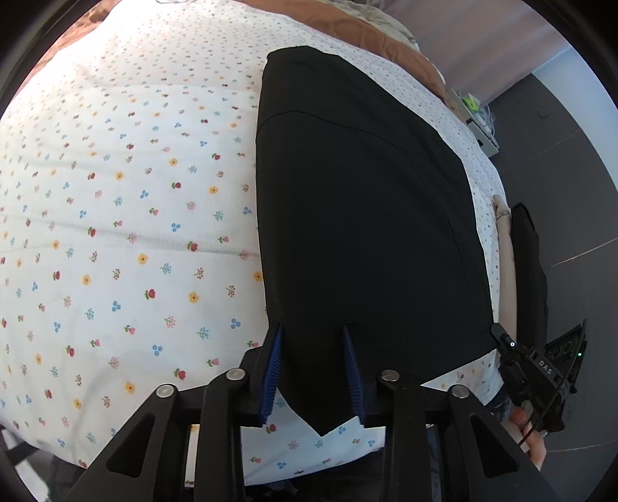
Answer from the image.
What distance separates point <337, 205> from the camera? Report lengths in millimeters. It's roughly 165 mm from the lens.
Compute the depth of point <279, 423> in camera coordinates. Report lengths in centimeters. About 13.5 cm from the camera.
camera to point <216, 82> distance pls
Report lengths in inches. Estimated at 8.2 in.
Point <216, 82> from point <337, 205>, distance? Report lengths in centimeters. Around 23.2 cm, point to point.
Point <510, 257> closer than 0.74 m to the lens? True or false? true
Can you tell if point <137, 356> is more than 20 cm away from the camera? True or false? false
